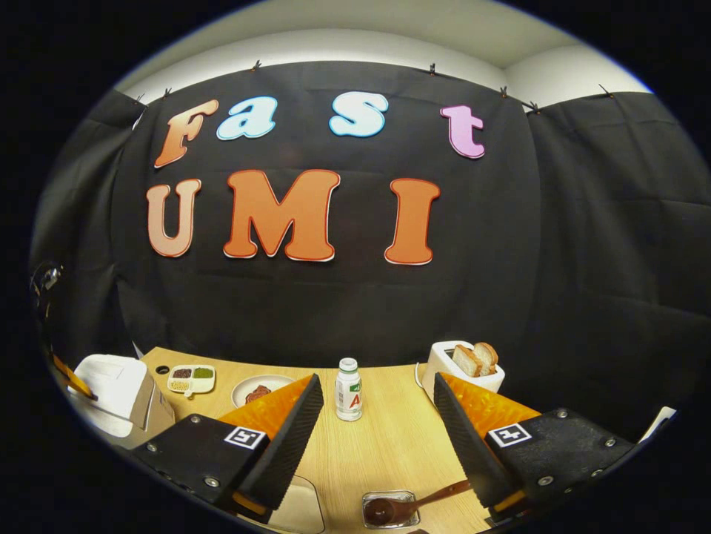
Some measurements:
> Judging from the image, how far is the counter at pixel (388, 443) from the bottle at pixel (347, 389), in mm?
~170 mm
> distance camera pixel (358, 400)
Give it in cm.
Approximately 42.4 cm.
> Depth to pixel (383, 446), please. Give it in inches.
Close to 13.8 in.
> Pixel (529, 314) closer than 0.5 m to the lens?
No
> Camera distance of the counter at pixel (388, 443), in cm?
Depth: 36.0 cm.
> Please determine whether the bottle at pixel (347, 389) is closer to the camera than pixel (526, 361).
Yes
